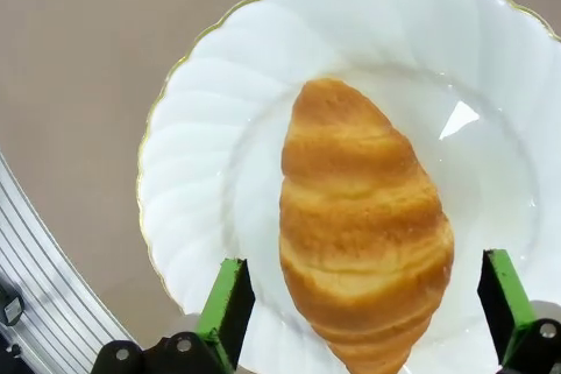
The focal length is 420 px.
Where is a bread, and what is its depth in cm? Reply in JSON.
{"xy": [364, 240], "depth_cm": 14.0}
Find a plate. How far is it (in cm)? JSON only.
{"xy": [495, 100], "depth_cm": 15.7}
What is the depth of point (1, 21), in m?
0.171
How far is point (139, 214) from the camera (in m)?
0.199
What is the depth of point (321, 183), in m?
0.144
